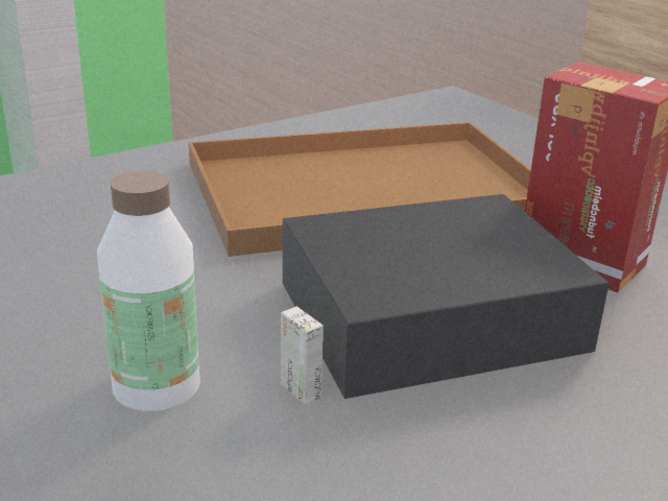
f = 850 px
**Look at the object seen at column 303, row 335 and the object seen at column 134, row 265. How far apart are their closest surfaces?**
Roughly 0.049m.

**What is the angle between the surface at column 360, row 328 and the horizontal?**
Roughly 89 deg.

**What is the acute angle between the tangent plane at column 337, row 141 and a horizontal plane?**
Roughly 90 deg.

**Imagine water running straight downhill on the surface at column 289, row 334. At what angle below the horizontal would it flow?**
Roughly 90 deg.

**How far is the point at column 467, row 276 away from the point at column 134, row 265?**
Roughly 0.207m.

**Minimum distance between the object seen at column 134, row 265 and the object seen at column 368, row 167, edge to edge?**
Roughly 0.139m.

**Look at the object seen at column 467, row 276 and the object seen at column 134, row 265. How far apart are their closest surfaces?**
Roughly 0.078m.

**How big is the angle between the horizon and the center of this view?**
Roughly 28 deg.

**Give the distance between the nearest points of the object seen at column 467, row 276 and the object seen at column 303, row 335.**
Roughly 0.013m.

